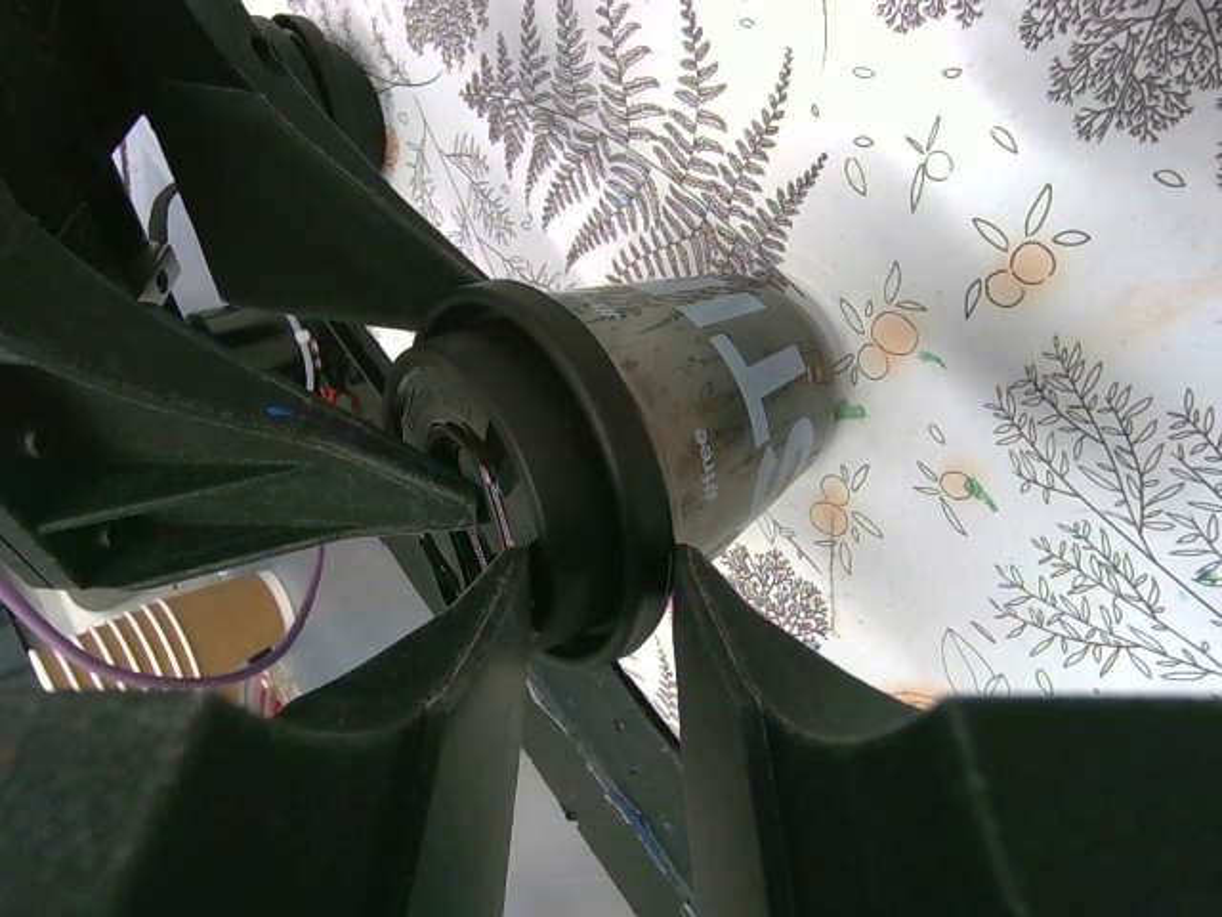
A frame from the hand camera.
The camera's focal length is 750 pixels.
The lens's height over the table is 188 mm.
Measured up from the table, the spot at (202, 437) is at 153 mm.
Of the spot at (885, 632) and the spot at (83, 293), the spot at (83, 293) is higher.
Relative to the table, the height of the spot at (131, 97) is 135 mm.
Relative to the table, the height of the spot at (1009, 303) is 0 mm.
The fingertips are 100 mm off the table.
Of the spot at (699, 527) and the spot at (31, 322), the spot at (699, 527) is lower.
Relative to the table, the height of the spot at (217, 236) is 123 mm.
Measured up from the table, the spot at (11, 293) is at 174 mm.
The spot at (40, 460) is 175 mm above the table.
